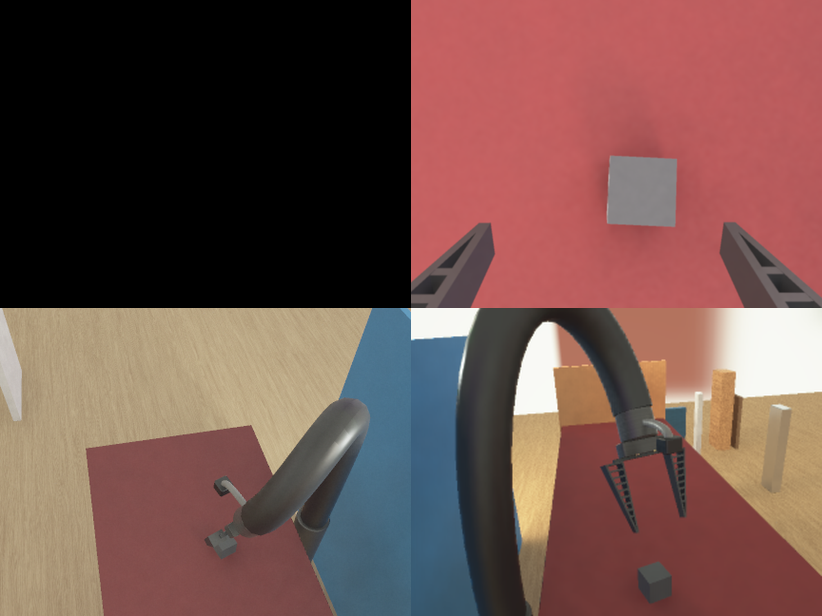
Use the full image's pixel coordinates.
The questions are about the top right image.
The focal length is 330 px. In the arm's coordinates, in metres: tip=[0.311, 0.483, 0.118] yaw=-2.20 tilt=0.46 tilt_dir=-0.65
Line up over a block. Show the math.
Block: pixel (641, 191)
Where the gripper would land: (605, 210)
Error right in the image ≈ 0.023 m
Error up in the image ≈ 0.016 m
Image right, in the arm's axes = (cos(yaw), sin(yaw)) = (cos(-2.20), sin(-2.20)) = (-0.589, -0.808)
Image up, in the arm's axes = (-sin(yaw), cos(yaw)) = (0.808, -0.589)
Move = error right · image right + error up · image up = 0.023 · (-0.589, -0.808) + 0.016 · (0.808, -0.589) = (-0.001, -0.028) m
New position = tip + move = (0.311, 0.483) + (-0.001, -0.028) = (0.310, 0.455) m
Length of the move = √((-0.001)² + (-0.028)²) = 0.028 m
Already lined up (within 0.02 m)? 0.028 ≥ 0.02, so no
